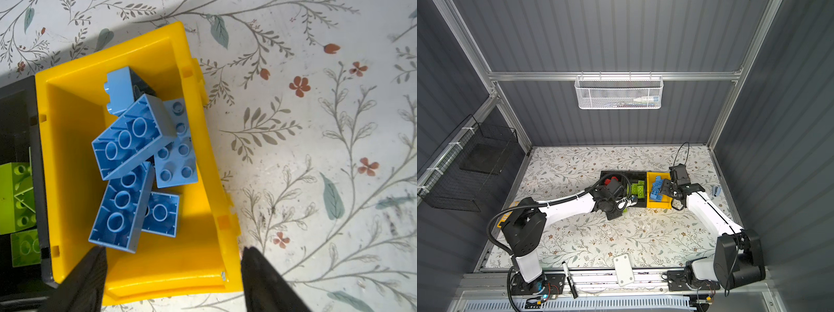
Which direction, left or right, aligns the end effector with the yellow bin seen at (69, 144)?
Left

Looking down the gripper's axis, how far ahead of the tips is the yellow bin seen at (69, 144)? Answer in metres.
0.09 m

